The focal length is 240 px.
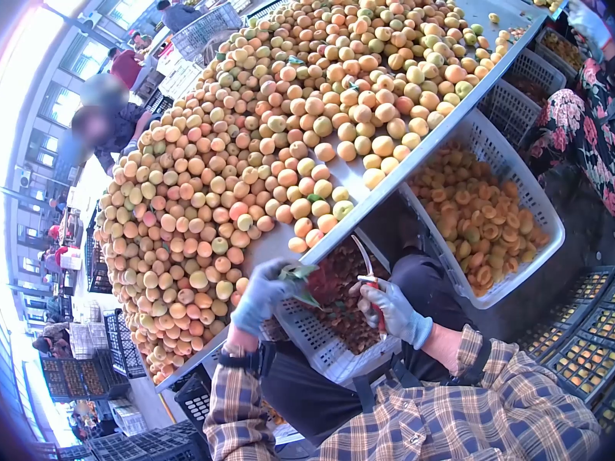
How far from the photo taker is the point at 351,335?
2.711 ft

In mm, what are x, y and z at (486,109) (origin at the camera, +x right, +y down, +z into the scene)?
(735, -493, 668)

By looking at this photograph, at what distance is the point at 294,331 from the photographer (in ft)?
2.220

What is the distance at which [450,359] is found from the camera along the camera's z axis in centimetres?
29.3

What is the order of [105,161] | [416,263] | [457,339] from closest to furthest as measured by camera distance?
[457,339]
[416,263]
[105,161]

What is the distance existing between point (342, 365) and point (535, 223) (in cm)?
77.4

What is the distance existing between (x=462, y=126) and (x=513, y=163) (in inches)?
9.58

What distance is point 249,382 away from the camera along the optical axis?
31.7 centimetres

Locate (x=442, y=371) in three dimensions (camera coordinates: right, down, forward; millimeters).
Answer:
(239, 258, 319)

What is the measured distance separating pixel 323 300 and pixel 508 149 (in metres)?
0.776

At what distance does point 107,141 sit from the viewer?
1.031 m

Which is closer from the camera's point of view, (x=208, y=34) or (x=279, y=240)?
(x=279, y=240)

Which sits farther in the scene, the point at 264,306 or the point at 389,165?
the point at 389,165

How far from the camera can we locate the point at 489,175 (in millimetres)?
605

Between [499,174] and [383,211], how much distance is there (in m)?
0.448

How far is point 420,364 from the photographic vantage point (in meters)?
0.360

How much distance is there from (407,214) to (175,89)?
206.5 cm

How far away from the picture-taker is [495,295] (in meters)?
0.437

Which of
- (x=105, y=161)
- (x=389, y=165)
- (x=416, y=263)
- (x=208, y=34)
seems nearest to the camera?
(x=416, y=263)

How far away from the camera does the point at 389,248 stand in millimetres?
887

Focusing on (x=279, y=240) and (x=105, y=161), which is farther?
(x=105, y=161)

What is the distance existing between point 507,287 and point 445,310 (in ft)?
0.873

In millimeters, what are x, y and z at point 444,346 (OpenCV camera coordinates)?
(217, 189, 298)
